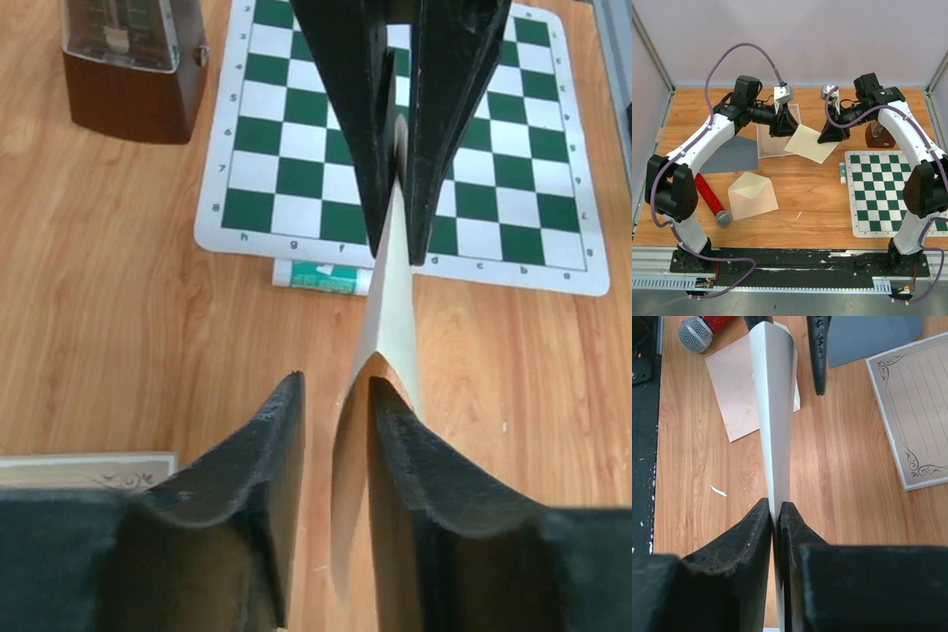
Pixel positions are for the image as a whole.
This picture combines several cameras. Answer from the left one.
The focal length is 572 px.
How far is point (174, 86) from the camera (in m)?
0.41
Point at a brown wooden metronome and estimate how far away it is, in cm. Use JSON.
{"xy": [131, 67], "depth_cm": 39.3}
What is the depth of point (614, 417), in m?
0.42
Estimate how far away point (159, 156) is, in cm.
44.4
